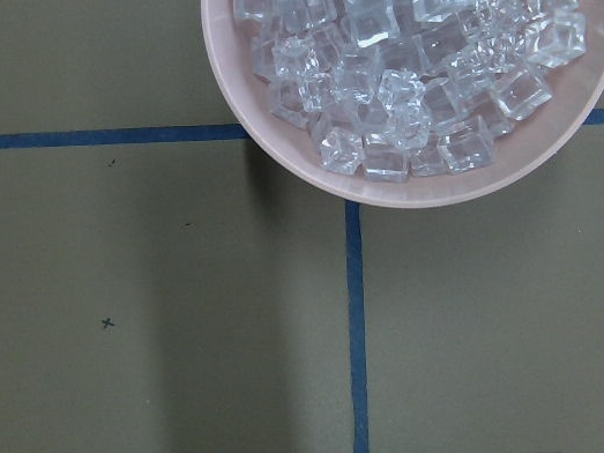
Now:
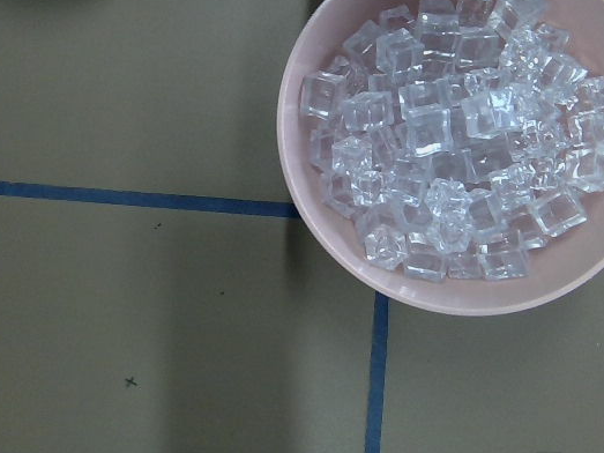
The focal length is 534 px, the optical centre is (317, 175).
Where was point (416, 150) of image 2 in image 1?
[361, 42]
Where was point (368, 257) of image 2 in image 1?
[324, 163]
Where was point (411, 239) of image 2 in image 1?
[368, 141]
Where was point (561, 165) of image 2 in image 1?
[521, 42]
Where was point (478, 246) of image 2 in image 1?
[439, 139]
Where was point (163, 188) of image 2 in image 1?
[112, 124]
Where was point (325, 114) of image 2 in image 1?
[261, 17]
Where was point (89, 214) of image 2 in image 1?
[39, 160]
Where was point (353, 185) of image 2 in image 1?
[301, 90]
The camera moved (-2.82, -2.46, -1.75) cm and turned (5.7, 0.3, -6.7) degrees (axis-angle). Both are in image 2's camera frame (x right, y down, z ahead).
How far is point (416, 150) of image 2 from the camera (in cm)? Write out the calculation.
In image 1: (361, 42)
Lens distortion: small
Corrected for the turn = (361, 42) rotated by (-5.7, -0.3, 6.7) degrees = (369, 103)
Disparity in x = 369 - 416 = -47 px
Pixels from centre = 369 - 317 = 52 px
Depth = (focal length * move right - pixels from centre * move ahead) / disparity = (534 * (-2.82) - 52 * (-1.75)) / (-47) = (-1505.88 - (-91)) / (-47) = -1414.88 / (-47) = 30.1 cm
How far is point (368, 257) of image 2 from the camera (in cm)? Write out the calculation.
In image 1: (324, 163)
Lens distortion: small
Corrected for the turn = (324, 163) rotated by (-5.7, -0.3, 6.7) degrees = (319, 217)
Disparity in x = 319 - 368 = -49 px
Pixels from centre = 319 - 317 = 2 px
Depth = (focal length * move right - pixels from centre * move ahead) / disparity = (534 * (-2.82) - 2 * (-1.75)) / (-49) = (-1505.88 - (-3.5)) / (-49) = -1502.38 / (-49) = 30.7 cm
